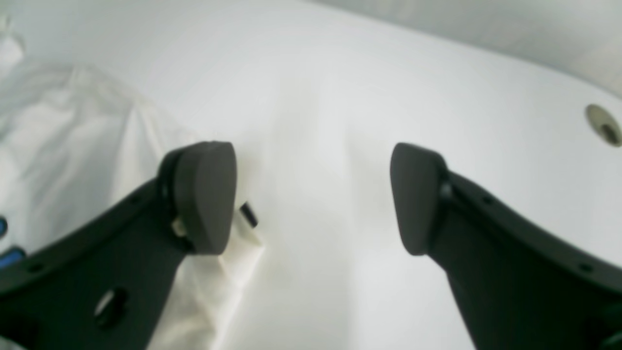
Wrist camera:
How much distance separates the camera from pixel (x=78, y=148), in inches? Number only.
8.5

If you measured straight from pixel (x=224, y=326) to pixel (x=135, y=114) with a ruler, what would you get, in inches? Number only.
7.7

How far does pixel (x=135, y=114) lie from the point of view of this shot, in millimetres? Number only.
240

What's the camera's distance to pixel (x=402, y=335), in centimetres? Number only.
19.1

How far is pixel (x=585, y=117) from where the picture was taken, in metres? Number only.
0.332

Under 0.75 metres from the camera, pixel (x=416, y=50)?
yes

